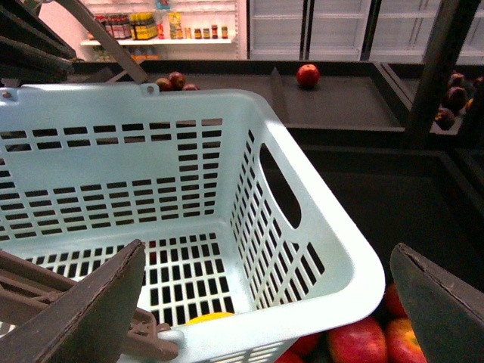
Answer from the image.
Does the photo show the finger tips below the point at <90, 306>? no
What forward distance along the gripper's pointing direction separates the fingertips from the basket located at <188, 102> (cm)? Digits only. 26.5
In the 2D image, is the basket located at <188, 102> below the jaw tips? no
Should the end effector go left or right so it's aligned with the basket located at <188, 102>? left
